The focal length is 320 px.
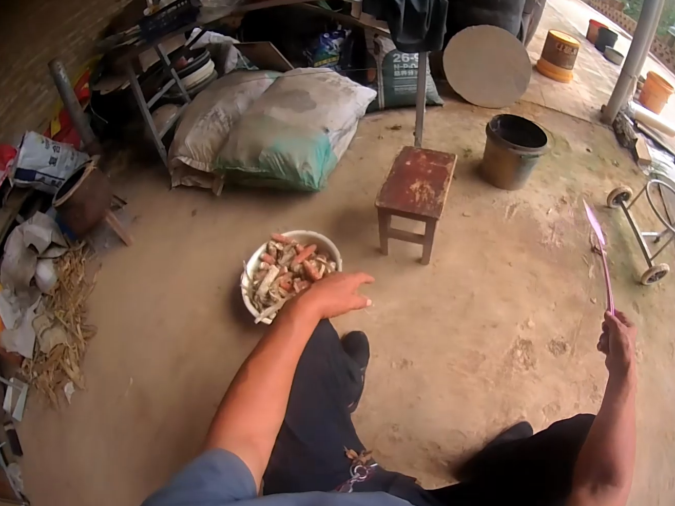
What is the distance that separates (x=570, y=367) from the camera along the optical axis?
80.5 centimetres

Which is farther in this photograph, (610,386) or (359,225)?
(359,225)

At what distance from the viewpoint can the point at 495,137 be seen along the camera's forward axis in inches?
42.17

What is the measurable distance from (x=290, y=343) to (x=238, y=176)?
3.777 feet

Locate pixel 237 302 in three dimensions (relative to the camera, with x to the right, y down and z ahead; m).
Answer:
(-0.385, 0.180, 1.155)

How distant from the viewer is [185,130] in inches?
54.15

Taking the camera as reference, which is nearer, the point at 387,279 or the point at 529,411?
the point at 529,411

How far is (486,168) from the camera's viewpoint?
1.21 m

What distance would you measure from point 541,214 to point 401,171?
677 millimetres

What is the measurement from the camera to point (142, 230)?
146.8 cm

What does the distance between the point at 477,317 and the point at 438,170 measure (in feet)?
1.65

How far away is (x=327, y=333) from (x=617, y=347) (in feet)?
1.73

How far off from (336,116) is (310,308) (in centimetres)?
101.9

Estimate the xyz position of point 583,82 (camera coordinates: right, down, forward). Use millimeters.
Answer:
(1885, -1454, 1680)

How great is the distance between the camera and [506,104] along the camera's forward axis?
5.186ft

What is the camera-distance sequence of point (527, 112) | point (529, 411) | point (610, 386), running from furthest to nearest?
1. point (527, 112)
2. point (529, 411)
3. point (610, 386)

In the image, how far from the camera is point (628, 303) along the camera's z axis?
83.9cm

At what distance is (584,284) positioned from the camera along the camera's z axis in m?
0.94

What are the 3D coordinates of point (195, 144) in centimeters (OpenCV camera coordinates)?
(-68.8, -51.7, 133.8)

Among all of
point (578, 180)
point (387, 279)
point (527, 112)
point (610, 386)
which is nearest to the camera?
point (610, 386)

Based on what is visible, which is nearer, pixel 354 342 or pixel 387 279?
pixel 354 342

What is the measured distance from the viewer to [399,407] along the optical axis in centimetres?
84.7

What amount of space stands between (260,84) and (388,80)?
662 millimetres
